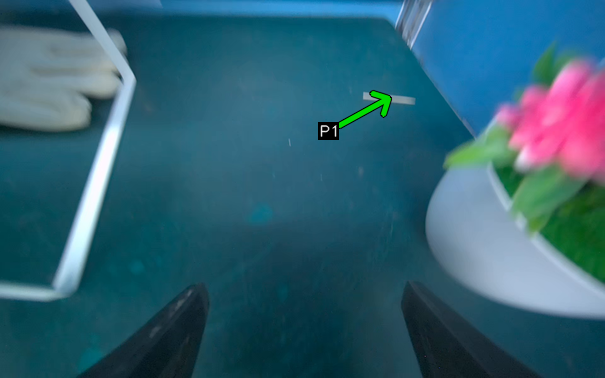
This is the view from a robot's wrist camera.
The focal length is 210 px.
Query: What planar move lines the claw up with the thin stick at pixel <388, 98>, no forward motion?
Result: Right: 0.103 meters, then up: 0.057 meters.
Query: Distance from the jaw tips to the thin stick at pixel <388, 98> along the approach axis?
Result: Approximately 0.212 meters.
